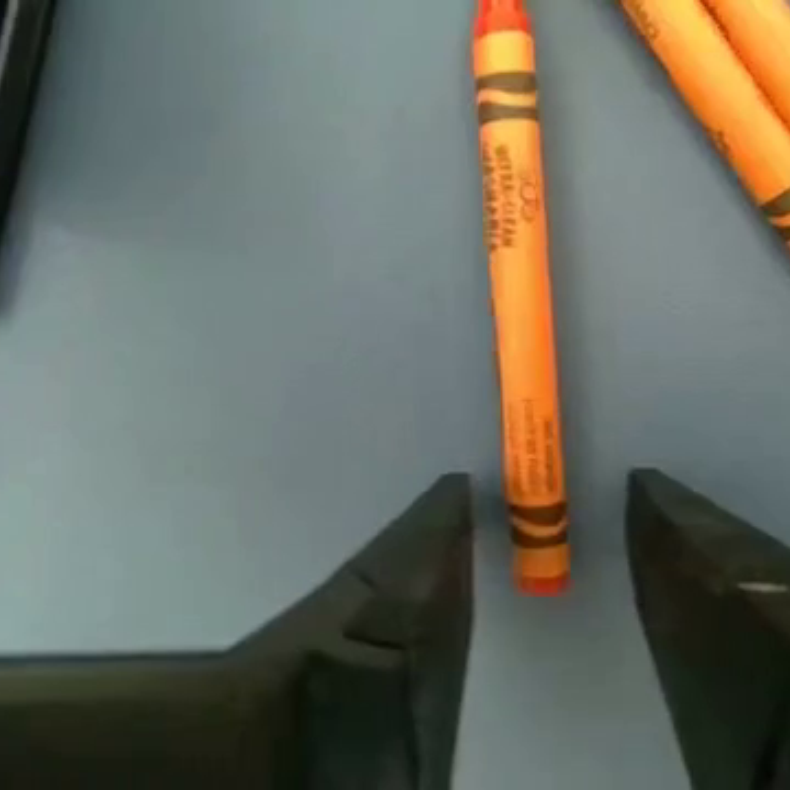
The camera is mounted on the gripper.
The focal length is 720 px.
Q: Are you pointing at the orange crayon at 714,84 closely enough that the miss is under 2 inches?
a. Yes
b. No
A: b
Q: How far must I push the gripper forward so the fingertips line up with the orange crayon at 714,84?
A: 0.8 centimeters
